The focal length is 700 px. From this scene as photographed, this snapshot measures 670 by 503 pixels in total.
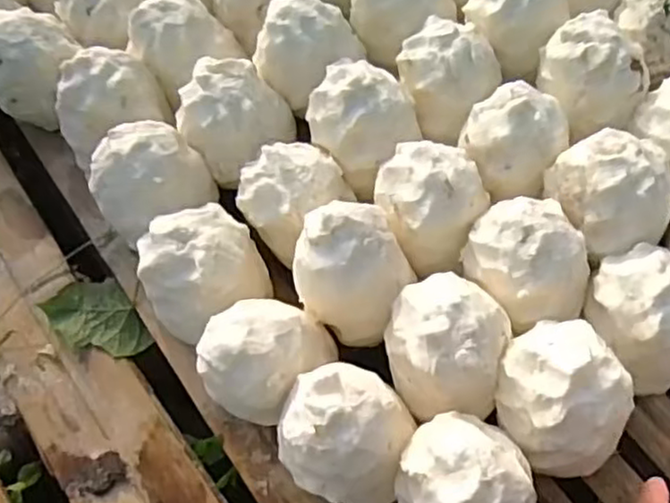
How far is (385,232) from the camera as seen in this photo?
47.5 centimetres

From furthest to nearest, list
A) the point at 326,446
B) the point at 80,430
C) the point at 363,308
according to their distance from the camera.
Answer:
the point at 80,430 > the point at 363,308 > the point at 326,446

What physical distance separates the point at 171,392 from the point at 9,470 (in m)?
0.14

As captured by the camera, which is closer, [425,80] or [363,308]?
[363,308]

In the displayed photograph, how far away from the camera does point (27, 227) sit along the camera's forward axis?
24.16 inches

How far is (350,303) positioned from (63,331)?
0.801 ft

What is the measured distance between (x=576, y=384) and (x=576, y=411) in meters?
0.02

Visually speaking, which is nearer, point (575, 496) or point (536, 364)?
point (536, 364)

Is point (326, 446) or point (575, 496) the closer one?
point (326, 446)

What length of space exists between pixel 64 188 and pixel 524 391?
1.435ft

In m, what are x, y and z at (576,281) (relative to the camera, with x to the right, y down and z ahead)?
(0.168, 0.021, 0.482)

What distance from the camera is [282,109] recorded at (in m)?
0.57

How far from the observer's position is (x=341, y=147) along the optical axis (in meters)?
0.54

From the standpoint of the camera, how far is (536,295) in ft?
1.52

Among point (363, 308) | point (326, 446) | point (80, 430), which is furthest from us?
point (80, 430)

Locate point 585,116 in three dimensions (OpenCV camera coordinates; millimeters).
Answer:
(194, -104, 535)

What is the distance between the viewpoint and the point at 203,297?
490 millimetres

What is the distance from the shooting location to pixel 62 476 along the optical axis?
0.53 metres

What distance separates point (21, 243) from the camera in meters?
0.61

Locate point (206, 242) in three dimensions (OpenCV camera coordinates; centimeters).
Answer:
(-8.9, -0.7, 49.1)

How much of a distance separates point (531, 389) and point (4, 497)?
0.40 metres

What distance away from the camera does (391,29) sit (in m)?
0.58

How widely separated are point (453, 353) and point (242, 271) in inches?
6.50
